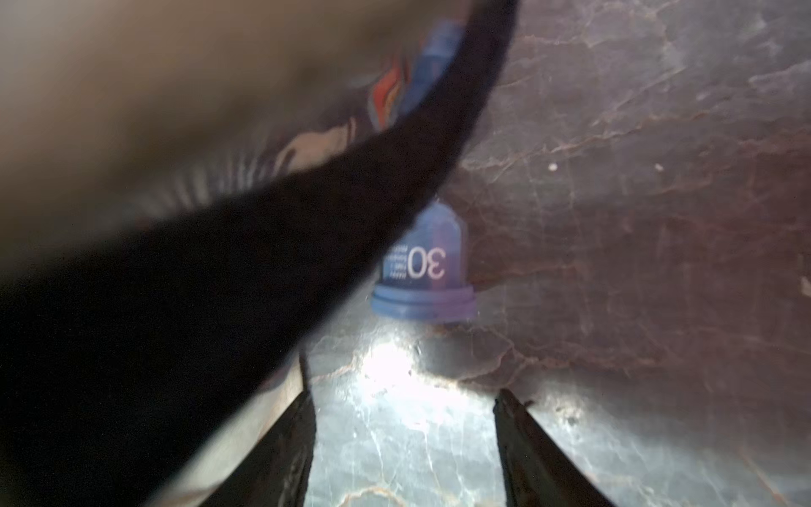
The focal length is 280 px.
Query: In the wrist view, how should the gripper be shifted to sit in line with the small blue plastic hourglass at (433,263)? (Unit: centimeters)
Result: 1.2 to the right and 3.5 up
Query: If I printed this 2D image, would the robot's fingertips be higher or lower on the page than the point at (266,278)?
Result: lower
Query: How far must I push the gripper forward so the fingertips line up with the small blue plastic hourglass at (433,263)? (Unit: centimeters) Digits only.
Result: 3.3
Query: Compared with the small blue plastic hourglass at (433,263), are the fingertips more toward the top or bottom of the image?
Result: bottom
